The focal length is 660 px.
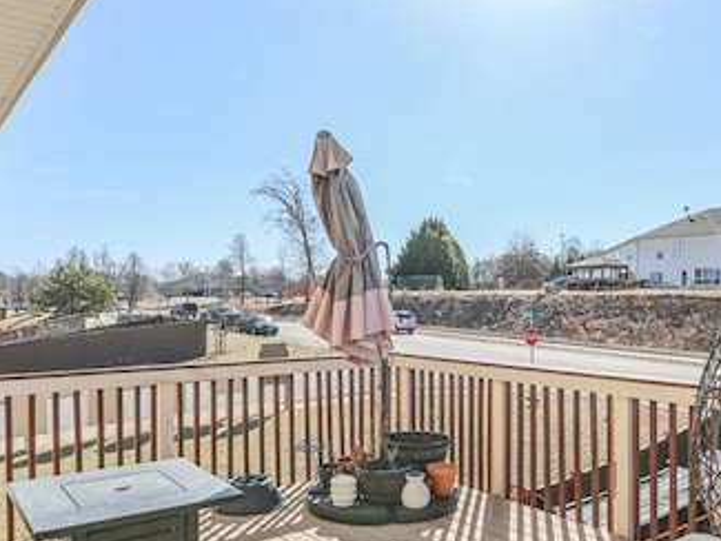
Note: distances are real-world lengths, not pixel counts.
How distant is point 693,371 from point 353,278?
14.0 meters

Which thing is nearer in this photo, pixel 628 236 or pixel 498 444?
pixel 498 444

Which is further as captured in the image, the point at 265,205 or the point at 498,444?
the point at 265,205

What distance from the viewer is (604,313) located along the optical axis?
27.9m

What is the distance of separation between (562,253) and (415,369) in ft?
157

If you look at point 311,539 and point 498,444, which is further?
point 498,444

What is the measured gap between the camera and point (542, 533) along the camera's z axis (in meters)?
3.70

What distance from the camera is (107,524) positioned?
238 cm

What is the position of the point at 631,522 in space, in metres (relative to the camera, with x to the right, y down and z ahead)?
(1.56, 1.45, 3.58)

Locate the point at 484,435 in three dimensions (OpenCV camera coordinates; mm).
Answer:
(897, 1187, 4604)

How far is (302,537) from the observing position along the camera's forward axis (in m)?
3.83

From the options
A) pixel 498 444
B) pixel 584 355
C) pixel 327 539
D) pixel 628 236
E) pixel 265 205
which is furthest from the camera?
pixel 628 236

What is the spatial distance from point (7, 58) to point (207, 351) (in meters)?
18.7

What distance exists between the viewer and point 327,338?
162 inches

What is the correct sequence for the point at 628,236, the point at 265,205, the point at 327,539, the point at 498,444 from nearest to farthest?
the point at 327,539
the point at 498,444
the point at 265,205
the point at 628,236

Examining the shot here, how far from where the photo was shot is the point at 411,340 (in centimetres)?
2443

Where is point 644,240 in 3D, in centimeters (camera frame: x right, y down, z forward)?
(2080, -213, 4695)

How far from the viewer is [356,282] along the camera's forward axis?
4.10m

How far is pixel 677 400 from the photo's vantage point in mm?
3311

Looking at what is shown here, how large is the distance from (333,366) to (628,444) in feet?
7.66

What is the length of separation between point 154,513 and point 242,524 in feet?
5.82

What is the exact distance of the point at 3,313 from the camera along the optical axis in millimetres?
36699

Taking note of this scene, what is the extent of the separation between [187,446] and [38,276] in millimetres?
48740
